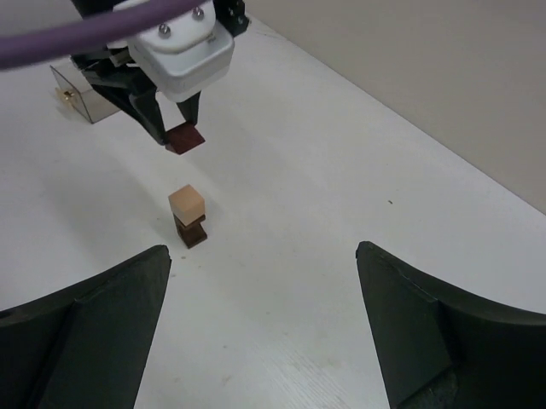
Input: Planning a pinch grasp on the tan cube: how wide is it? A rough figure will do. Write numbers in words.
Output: Four centimetres
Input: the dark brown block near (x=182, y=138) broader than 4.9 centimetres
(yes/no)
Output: No
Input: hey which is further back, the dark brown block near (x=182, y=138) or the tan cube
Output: The tan cube
